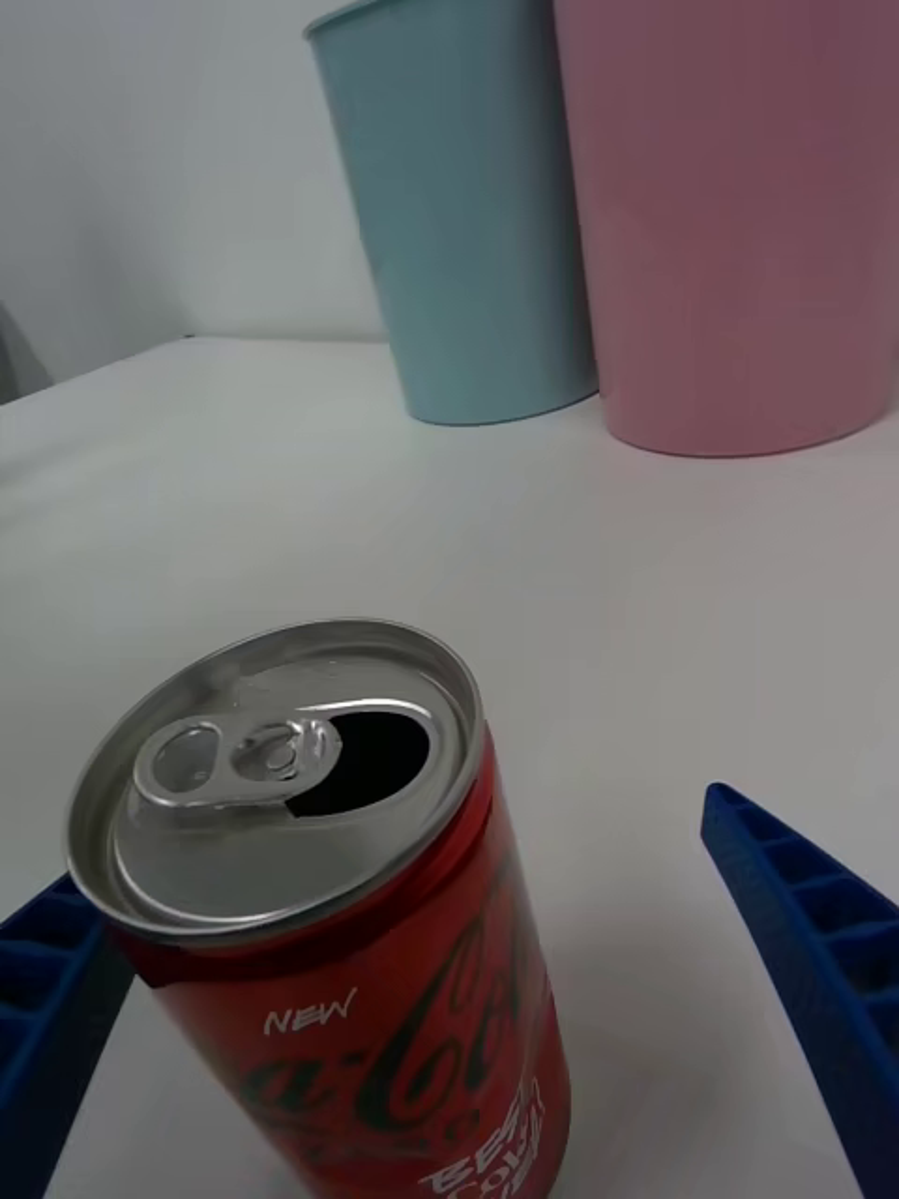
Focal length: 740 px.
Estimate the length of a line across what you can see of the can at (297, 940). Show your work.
Actual size ≈ 4.9 cm
Edge pixels: (144, 977), (523, 887)
Apparent size = √((523 − 144)² + (977 − 887)²) = 390 px
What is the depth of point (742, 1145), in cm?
13.2
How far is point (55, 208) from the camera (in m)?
1.03
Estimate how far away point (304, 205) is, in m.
0.69
